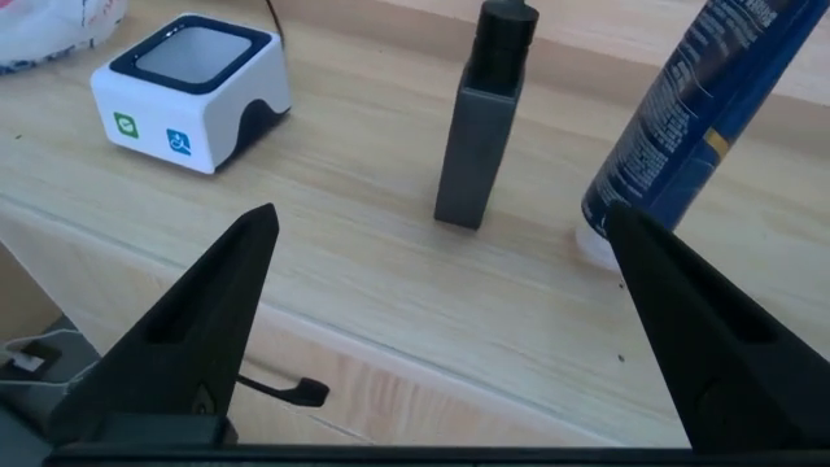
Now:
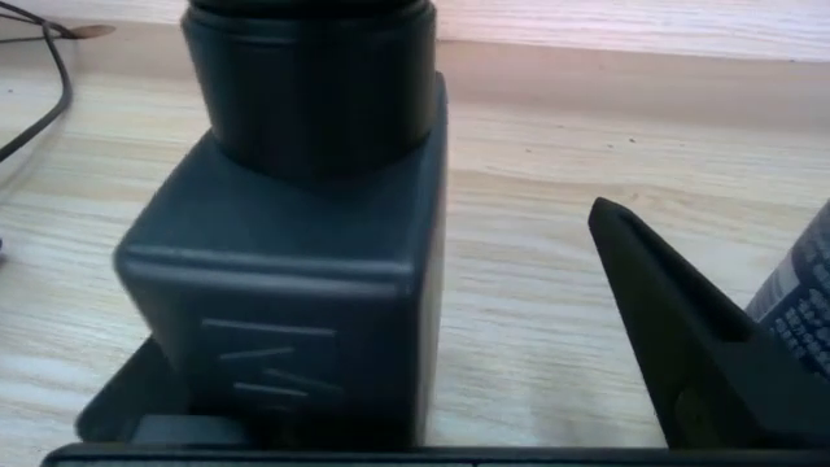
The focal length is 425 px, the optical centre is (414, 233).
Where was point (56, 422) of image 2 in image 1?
[335, 177]
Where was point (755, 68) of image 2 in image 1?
hidden
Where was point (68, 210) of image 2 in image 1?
[309, 98]
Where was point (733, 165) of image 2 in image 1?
hidden
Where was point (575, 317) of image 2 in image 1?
[557, 185]
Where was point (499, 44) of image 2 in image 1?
[555, 44]
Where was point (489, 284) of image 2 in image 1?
[520, 166]
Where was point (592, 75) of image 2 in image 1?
[609, 76]
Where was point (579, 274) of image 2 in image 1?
[564, 170]
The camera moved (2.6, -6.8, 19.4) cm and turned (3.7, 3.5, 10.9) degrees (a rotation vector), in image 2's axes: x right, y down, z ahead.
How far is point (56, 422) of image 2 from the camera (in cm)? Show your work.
In image 1: (335, 177)
Lens distortion: small
Corrected for the turn = (335, 177) rotated by (-3.7, -3.5, -10.9) degrees = (302, 223)
Parallax in x = 302 - 56 = 246 px
Pixels from centre = 302 - 414 = -112 px
Depth = (focal length * move right - pixels from centre * move ahead) / parallax = (425 * 2.6 - (-112) * 19.4) / 246 = (1105 - (-2172.8)) / 246 = 3277.8 / 246 = 13.3 cm
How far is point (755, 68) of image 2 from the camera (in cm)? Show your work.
In image 1: hidden, so can't triangulate
Depth by eye ~ 32.3 cm
